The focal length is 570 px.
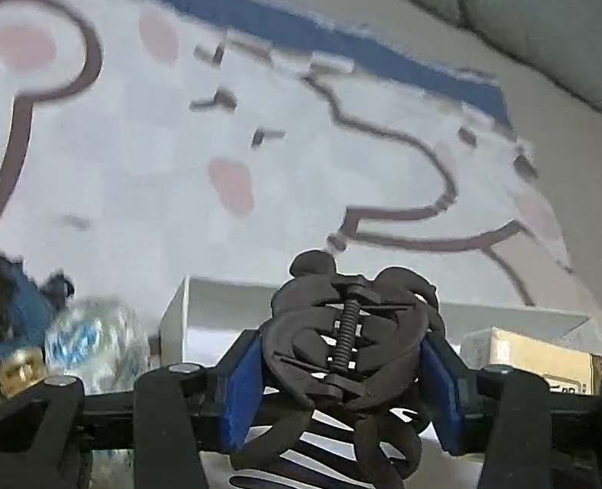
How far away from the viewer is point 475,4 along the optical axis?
686 millimetres

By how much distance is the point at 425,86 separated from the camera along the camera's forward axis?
54.8 cm

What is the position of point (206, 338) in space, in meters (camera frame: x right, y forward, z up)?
(-0.049, 0.289, -0.049)

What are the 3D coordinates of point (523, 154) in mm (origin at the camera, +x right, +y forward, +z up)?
(233, 558, 94)

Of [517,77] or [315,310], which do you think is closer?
[315,310]

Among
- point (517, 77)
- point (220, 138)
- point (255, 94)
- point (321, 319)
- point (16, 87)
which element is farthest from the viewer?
point (517, 77)

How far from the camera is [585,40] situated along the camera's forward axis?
2.512ft

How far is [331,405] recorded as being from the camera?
0.128 m

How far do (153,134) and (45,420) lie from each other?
0.952 feet

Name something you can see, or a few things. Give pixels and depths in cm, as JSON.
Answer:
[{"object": "bear-print blanket", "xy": [101, 145], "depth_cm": 32.8}]

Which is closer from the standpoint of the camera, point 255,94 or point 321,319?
point 321,319

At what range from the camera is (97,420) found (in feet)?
0.306

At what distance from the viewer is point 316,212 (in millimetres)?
388

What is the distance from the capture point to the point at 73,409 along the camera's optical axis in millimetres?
90

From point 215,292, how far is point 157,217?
0.080 m

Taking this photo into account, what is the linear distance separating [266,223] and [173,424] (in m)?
0.280

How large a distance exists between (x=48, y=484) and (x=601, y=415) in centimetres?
8.7

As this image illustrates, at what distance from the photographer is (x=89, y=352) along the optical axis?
0.605ft
